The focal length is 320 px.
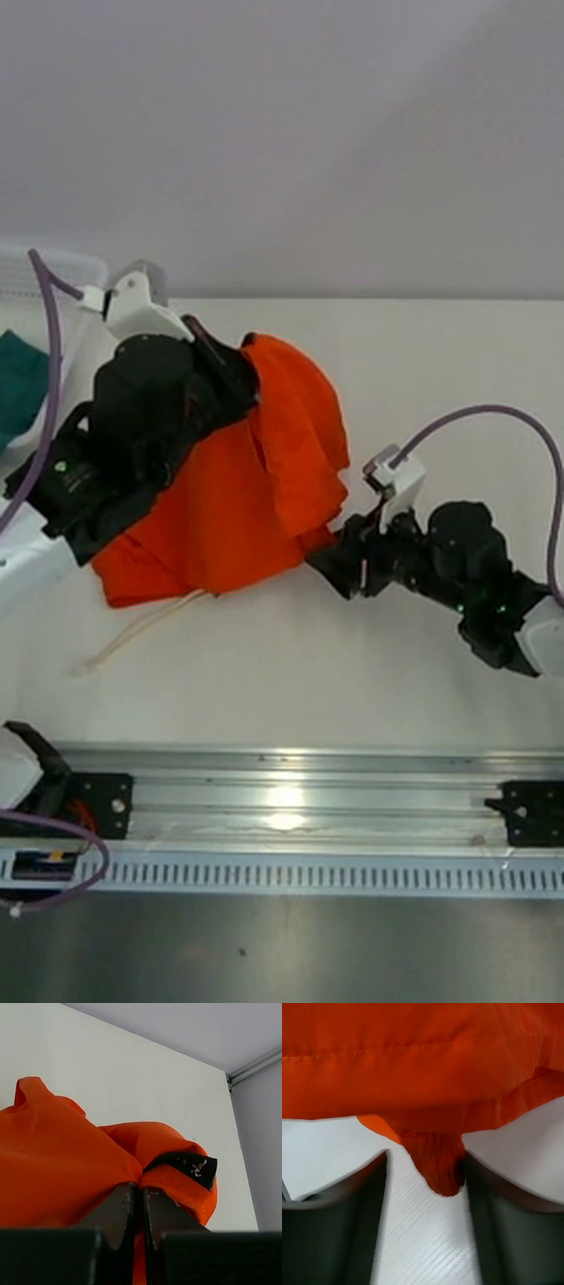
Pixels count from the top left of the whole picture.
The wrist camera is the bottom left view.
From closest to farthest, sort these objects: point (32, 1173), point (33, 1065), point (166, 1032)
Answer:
1. point (32, 1173)
2. point (33, 1065)
3. point (166, 1032)

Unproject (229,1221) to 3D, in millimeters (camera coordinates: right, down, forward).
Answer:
(187, 163, 690)

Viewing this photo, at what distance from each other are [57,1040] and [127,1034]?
0.569 ft

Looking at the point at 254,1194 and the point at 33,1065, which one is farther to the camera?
the point at 254,1194

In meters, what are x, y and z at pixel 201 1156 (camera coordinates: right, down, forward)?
(0.022, 0.004, 0.121)

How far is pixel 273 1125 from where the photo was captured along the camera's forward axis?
32.17 inches

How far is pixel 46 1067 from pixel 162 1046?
1.026 feet

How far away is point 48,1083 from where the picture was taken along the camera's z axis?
51.7 cm

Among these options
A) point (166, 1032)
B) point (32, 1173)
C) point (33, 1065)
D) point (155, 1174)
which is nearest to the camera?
point (155, 1174)

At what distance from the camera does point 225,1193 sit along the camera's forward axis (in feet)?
2.330

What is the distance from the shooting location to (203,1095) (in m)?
0.775

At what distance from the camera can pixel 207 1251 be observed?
3.5 centimetres

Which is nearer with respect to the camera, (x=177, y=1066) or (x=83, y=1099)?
(x=83, y=1099)

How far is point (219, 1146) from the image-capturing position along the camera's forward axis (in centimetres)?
74.7

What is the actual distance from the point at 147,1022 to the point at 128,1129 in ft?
1.856

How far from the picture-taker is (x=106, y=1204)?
10.1 centimetres

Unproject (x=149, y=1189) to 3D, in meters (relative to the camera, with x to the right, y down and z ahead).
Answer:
(0.003, 0.016, 0.115)

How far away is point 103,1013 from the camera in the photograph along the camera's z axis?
2.070 ft

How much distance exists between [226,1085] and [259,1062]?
0.347 ft

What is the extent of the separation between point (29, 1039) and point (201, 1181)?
0.487 meters

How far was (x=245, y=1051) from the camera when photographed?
0.810 meters

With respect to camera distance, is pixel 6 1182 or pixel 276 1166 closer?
pixel 6 1182

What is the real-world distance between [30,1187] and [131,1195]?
0.070m
